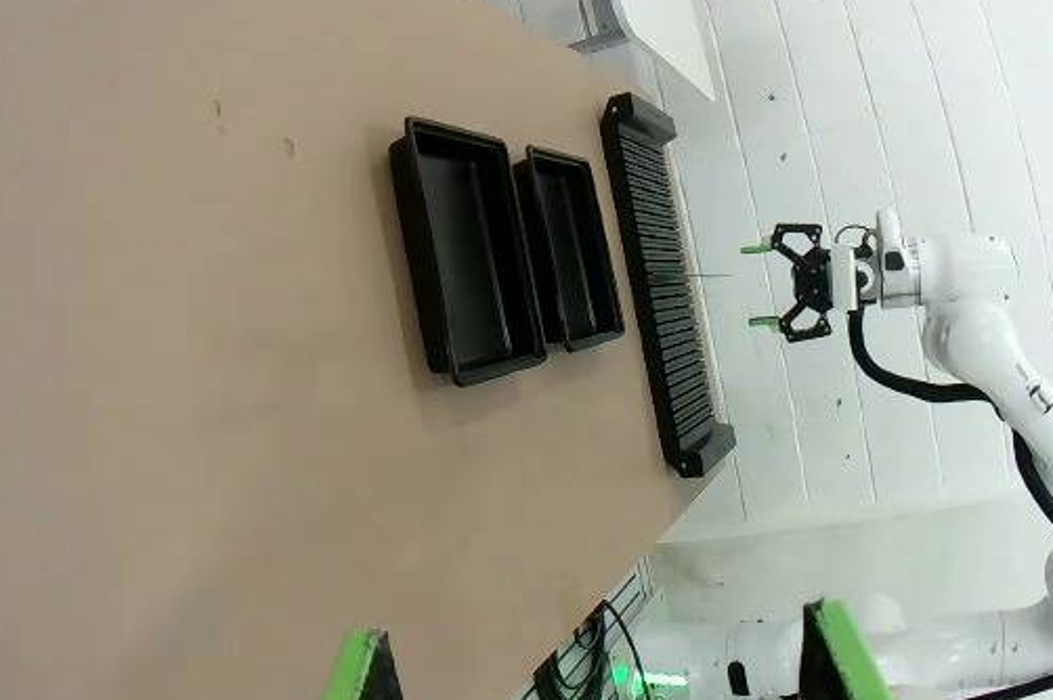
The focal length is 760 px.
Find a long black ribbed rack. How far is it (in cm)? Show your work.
Pixel: (634, 126)
Edges: (630, 94), (704, 475)
Apparent span = sqrt((704 - 630)**2 + (475 - 94)**2) = 388 px
Actual span ~ 47.2 cm
Distance = focal length * actual span / apparent span = 760 * 47.2 / 388 = 92.5 cm
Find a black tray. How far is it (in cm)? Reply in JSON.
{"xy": [462, 225], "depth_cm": 57.6}
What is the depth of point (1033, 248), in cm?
174.1
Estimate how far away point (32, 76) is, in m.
0.246
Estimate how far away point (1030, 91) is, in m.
1.658
